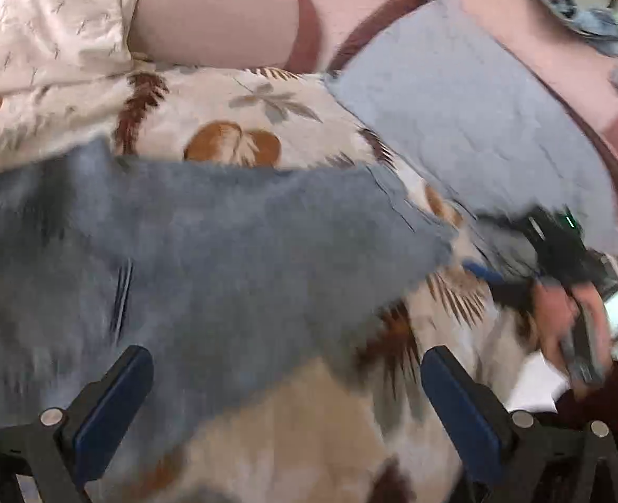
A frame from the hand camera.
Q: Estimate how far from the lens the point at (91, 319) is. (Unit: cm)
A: roughly 15cm
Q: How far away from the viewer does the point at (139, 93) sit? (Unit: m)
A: roughly 0.34m
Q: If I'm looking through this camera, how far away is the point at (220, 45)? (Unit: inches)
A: roughly 19in
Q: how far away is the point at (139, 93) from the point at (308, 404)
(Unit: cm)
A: roughly 40cm
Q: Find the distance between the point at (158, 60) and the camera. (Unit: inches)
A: roughly 17in
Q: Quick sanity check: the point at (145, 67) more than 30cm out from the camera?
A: yes
